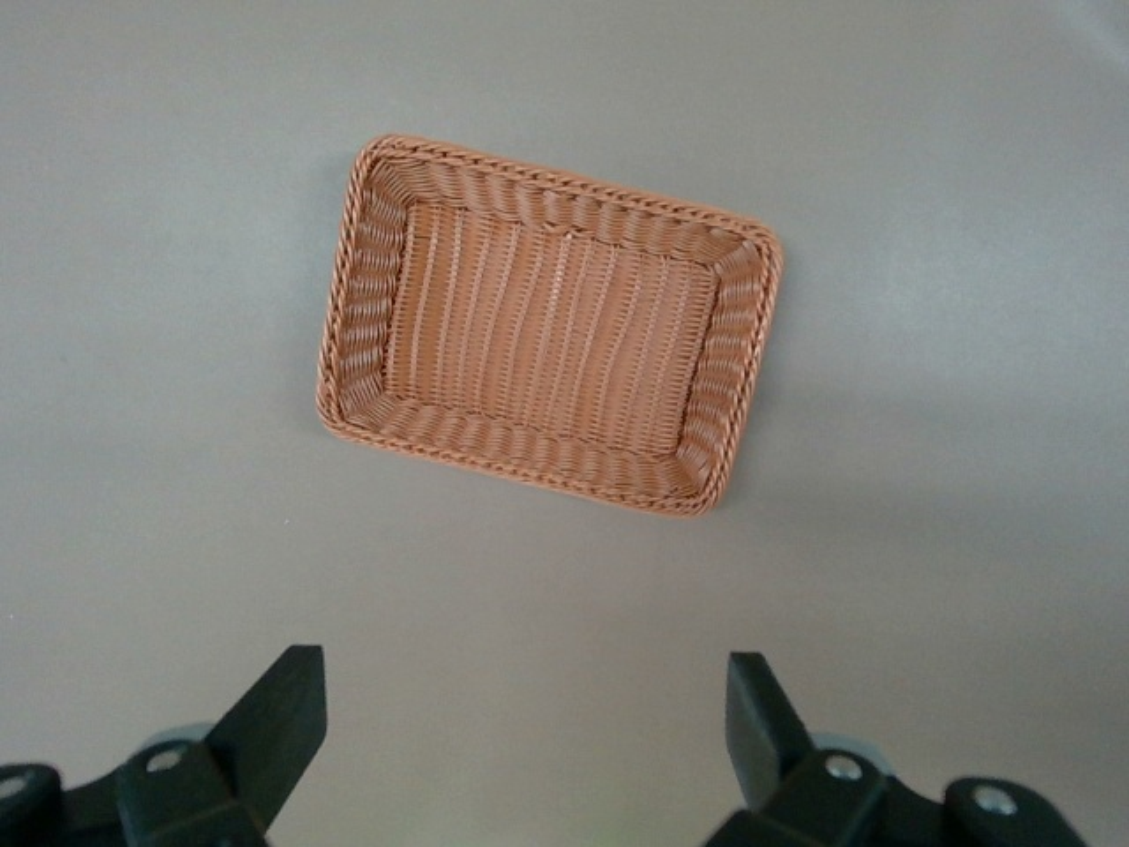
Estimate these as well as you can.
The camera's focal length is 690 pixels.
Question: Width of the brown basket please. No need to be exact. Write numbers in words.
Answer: Two hundred forty-six millimetres

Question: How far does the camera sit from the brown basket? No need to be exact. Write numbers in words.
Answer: Six hundred three millimetres

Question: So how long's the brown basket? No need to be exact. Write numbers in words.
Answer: Three hundred forty-five millimetres

